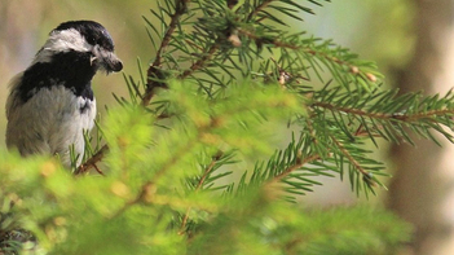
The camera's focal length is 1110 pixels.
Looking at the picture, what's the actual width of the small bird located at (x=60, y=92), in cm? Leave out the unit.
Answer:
3.3
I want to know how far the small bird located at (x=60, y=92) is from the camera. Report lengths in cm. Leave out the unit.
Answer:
42.7
